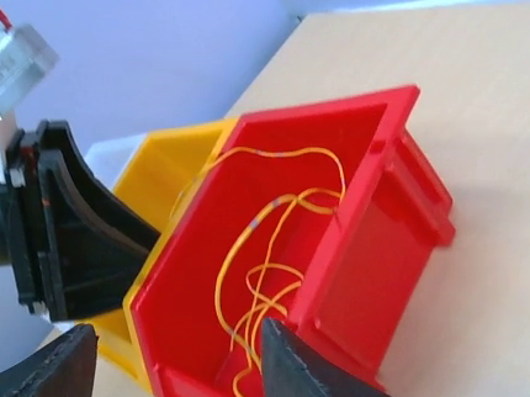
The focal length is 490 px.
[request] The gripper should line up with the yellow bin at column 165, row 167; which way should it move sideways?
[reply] left
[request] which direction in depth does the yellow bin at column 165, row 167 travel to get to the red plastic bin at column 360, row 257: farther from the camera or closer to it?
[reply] closer
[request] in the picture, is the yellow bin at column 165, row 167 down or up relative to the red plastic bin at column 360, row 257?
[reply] up
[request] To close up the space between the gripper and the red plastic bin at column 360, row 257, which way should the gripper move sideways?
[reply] right
